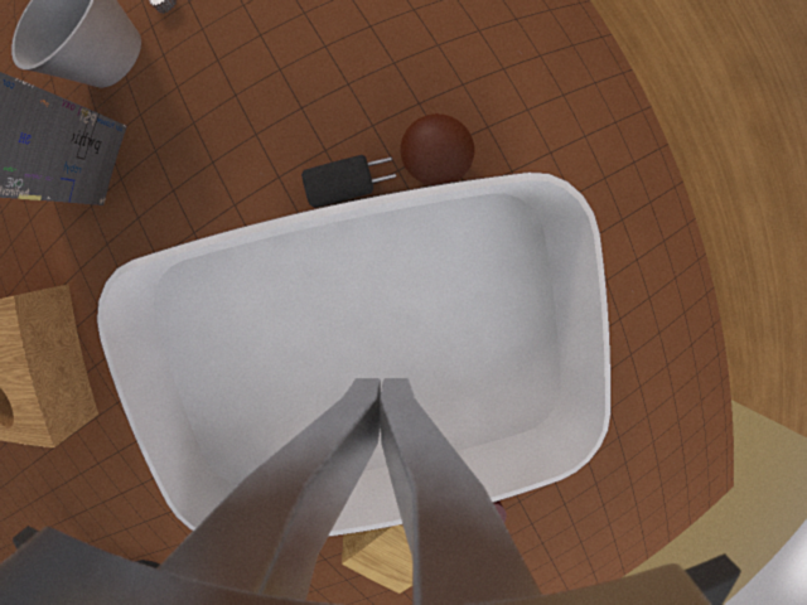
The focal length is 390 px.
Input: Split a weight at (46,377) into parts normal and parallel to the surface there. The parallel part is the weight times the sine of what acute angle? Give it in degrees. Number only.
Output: 90
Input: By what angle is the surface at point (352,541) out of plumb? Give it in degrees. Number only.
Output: 0
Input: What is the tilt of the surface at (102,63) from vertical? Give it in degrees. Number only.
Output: 8
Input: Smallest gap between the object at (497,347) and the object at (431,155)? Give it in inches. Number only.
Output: 0.2
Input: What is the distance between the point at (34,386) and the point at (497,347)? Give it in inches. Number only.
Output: 15.1
